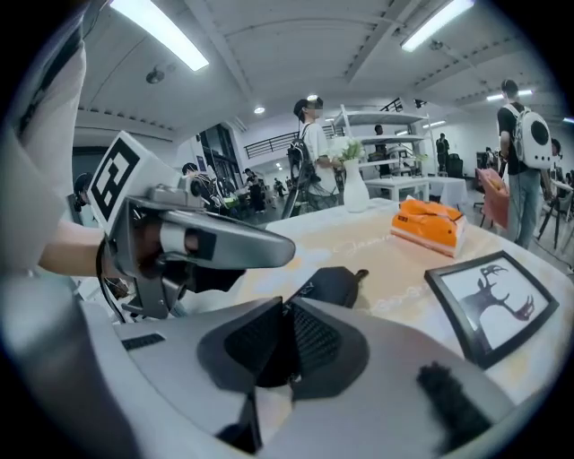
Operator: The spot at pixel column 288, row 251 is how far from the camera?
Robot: 0.110 meters
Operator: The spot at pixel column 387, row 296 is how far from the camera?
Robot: 0.151 meters
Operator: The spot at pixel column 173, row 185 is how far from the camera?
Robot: 0.101 meters
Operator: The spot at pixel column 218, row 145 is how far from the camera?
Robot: 3.727 meters
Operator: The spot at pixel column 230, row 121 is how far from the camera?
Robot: 3.411 meters
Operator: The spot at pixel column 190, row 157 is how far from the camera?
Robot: 2.606 meters
